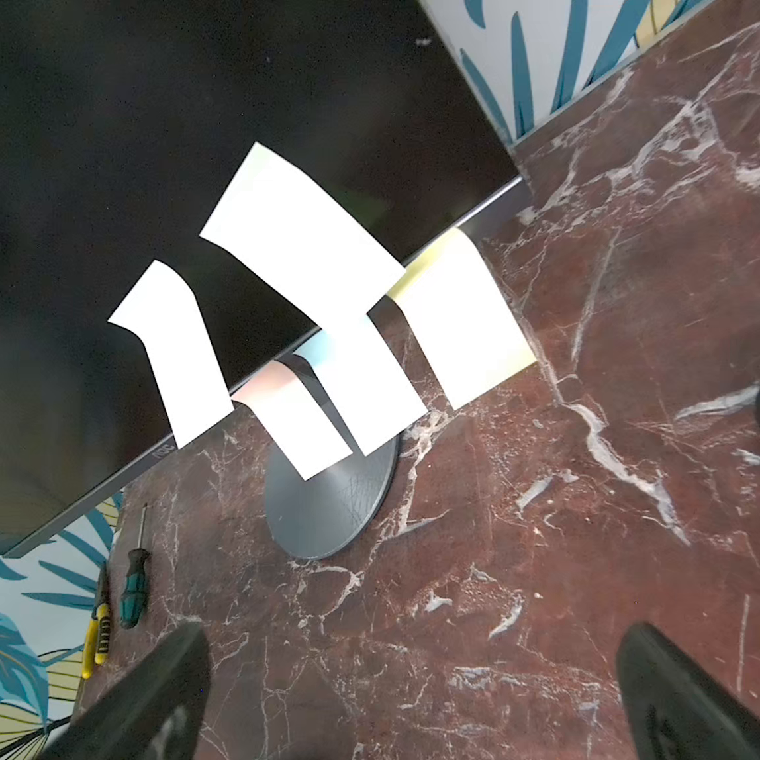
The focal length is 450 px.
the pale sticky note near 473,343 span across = 4.9 cm
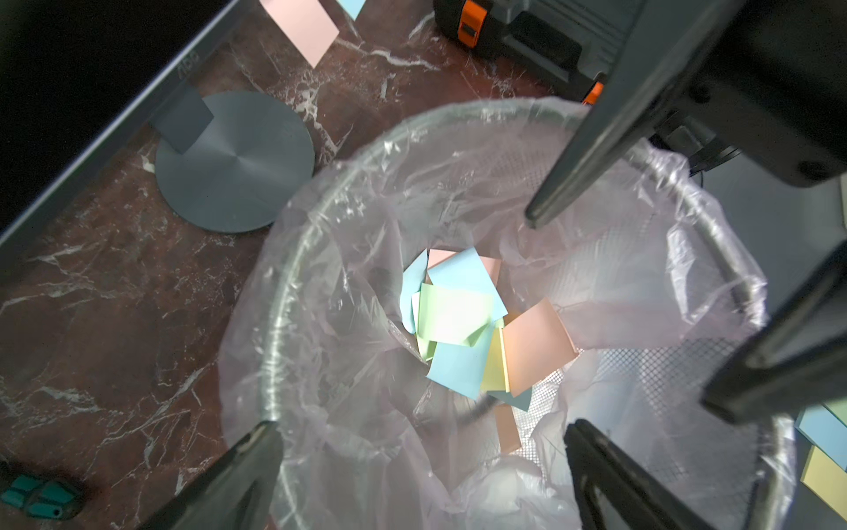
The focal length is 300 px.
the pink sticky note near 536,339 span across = 5.8 cm
